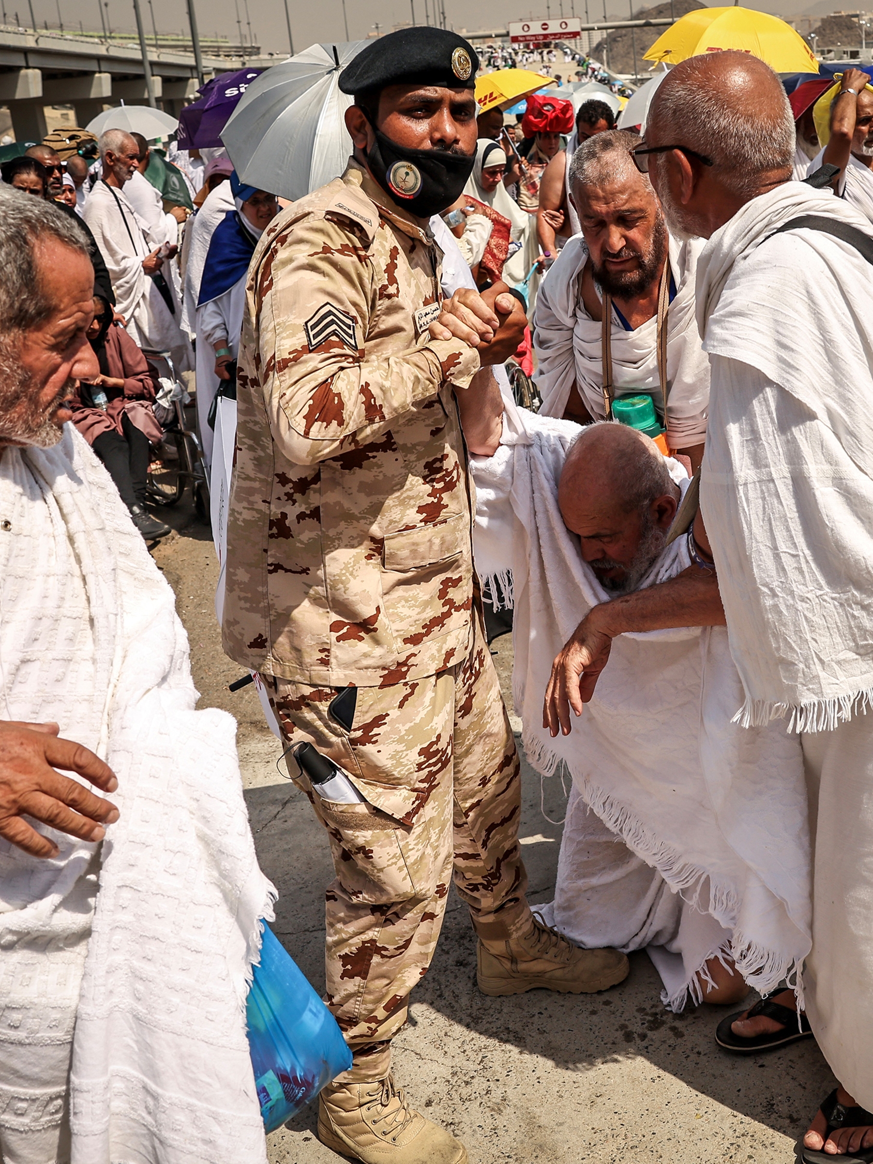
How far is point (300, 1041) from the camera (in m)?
1.89
